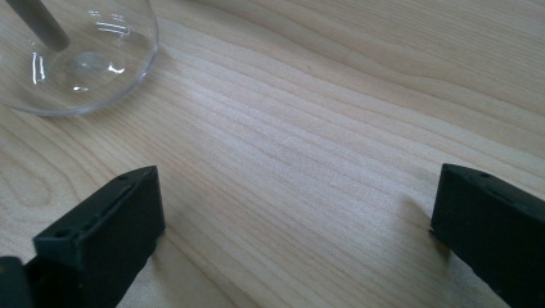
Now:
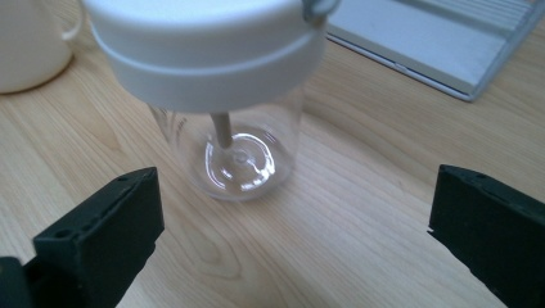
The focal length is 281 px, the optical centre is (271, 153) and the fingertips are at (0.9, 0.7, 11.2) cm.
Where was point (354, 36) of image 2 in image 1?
out of view
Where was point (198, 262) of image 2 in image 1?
[15, 207]
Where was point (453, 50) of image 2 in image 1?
out of view
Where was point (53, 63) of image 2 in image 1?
out of view
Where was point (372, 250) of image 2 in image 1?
[268, 154]
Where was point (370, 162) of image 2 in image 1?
[271, 48]
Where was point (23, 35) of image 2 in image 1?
out of view
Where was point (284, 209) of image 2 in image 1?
[148, 120]
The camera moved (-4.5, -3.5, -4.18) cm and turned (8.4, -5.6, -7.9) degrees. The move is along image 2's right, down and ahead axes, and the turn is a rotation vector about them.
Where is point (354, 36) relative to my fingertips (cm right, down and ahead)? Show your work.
In image 1: out of view, so can't triangulate
Depth by eye ≈ 23.8 cm
Right of the camera = (x - centre x) × depth / focal length = (354 - 271) × 23.8 / 281 = 7.0 cm
Down from the camera = (y - centre y) × depth / focal length = (36 - 153) × 23.8 / 281 = -9.9 cm
Offset = (right, down, depth) - fingertips = (7.0, -9.9, 23.8) - (0.9, 0.7, 11.2) = (6.1, -10.6, 12.6) cm
Between the fingers? no
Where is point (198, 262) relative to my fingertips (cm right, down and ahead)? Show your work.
In image 1: (15, 207)
Lens distortion: small
Corrected for the turn = (15, 207) rotated by (-8.4, 5.6, 7.9) degrees = (48, 212)
Shift in x = 48 - 198 = -150 px
Pixels from centre = 48 - 271 = -223 px
Depth = (focal length × move right - pixels from centre × move ahead) / shift = (281 × (-4.5) - (-223) × (-4.18)) / (-150) = (-1264.5 - 932.14) / (-150) = -2196.64 / (-150) = 14.6 cm
Right of the camera = (x - centre x) × depth / focal length = (198 - 271) × 14.6 / 281 = -3.8 cm
Down from the camera = (y - centre y) × depth / focal length = (262 - 153) × 14.6 / 281 = 5.7 cm
Offset = (right, down, depth) - fingertips = (-3.8, 5.7, 14.6) - (0.9, 0.7, 11.2) = (-4.7, 5.0, 3.4) cm
Between the fingers? no
